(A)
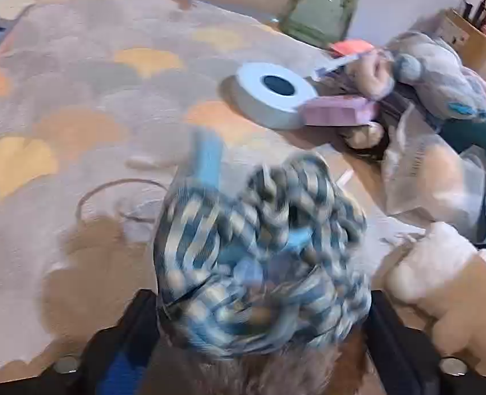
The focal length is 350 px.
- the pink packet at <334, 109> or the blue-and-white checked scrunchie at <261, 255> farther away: the pink packet
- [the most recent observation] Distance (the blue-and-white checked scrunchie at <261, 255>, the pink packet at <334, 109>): 155 millimeters
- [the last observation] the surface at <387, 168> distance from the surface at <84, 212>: 189 millimeters
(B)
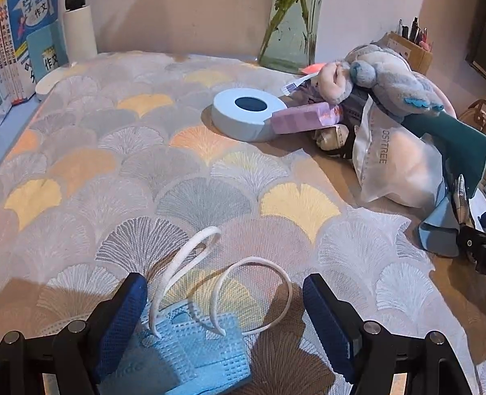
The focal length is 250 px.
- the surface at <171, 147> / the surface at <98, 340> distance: 147 millimeters
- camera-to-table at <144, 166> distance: 164 millimeters
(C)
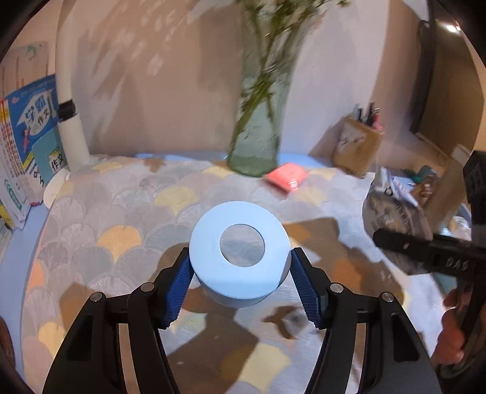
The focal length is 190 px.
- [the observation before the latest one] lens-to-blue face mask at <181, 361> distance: 78 millimeters
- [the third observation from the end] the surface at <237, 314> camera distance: 89 millimeters
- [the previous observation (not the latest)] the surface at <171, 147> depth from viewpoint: 180 millimeters
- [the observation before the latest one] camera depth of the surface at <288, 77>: 307 millimeters
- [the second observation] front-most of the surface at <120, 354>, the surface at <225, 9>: the surface at <120, 354>
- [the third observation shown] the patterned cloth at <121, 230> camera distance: 177 millimeters
